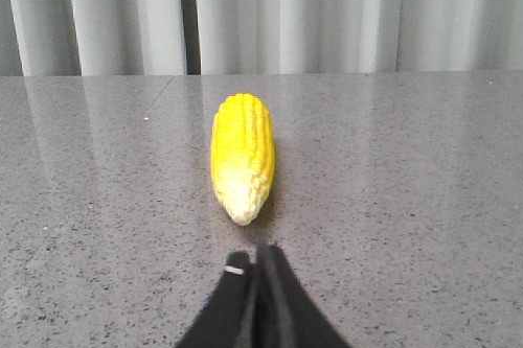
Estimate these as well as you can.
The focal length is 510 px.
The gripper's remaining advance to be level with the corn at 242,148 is 0.230 metres.
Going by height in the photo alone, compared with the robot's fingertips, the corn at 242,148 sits higher.
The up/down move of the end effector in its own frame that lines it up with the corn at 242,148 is 0.053 metres down.
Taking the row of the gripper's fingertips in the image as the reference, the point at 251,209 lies above it.
